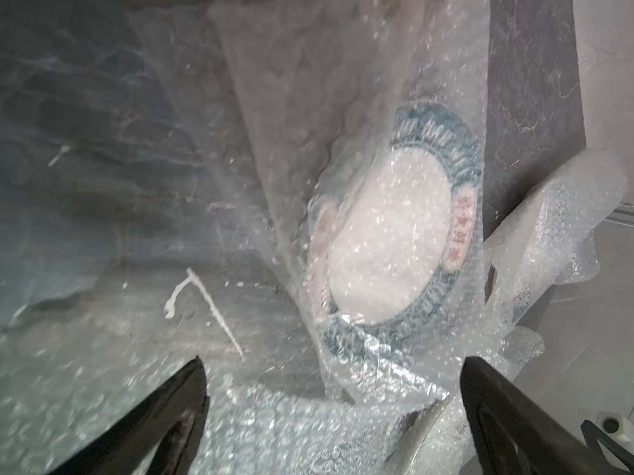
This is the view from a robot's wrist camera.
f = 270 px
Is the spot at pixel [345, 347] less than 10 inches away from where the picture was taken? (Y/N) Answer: Y.
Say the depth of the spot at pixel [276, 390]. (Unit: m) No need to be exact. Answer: 0.18 metres.
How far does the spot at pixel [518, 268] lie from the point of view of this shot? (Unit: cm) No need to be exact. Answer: The spot at pixel [518, 268] sits about 29 centimetres away.
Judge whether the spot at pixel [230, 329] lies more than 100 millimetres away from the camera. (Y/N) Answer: Y.
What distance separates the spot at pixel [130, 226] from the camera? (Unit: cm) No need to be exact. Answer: The camera is 11 centimetres from the spot at pixel [130, 226].
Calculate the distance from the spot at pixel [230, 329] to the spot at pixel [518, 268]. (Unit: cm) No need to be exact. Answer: Around 32 centimetres.
